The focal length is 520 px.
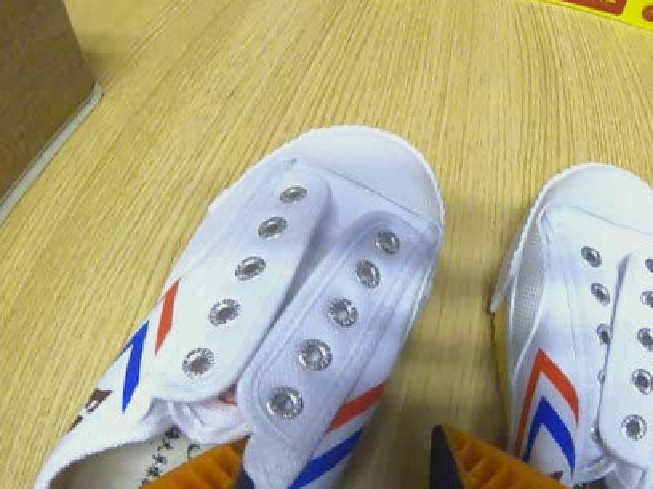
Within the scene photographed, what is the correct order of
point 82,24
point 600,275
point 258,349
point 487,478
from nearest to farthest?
point 487,478, point 258,349, point 600,275, point 82,24

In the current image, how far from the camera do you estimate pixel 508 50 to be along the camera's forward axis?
1.037 feet

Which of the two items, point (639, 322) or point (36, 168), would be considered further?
point (36, 168)

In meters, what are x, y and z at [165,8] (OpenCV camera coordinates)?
(-0.125, -0.204, 0.349)

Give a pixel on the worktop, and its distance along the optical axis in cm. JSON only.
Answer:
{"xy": [349, 63], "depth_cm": 30.4}

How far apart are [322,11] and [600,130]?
0.21 m

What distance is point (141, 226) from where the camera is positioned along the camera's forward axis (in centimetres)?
23.4

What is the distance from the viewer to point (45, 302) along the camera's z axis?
0.21 metres

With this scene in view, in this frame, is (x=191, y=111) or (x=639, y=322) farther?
(x=191, y=111)

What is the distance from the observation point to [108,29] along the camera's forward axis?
33.7 cm

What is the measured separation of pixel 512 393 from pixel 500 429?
1.34 inches

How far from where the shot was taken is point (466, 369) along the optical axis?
7.64 inches

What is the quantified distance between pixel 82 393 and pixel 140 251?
7.7 cm

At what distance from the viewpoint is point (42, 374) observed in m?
0.19

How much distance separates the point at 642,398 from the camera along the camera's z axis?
0.14m

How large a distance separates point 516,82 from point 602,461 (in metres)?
0.26

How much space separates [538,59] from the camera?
31.2 centimetres

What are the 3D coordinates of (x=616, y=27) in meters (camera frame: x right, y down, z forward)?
(0.235, -0.201, 0.346)
